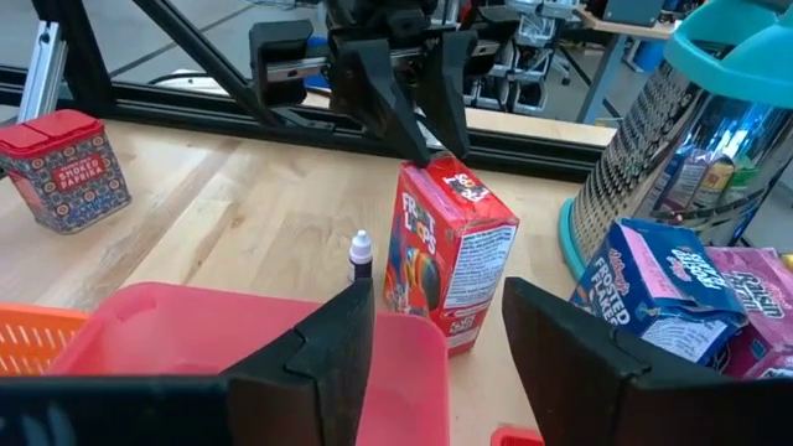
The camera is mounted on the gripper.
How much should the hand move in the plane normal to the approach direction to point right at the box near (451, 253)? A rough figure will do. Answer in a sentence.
Aligning the claw with the box near (451, 253) in the tool frame takes 0.02 metres right and 0.03 metres down.
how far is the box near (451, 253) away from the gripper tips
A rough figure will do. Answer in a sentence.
The gap from the gripper tips to the box near (451, 253) is around 0.10 metres.
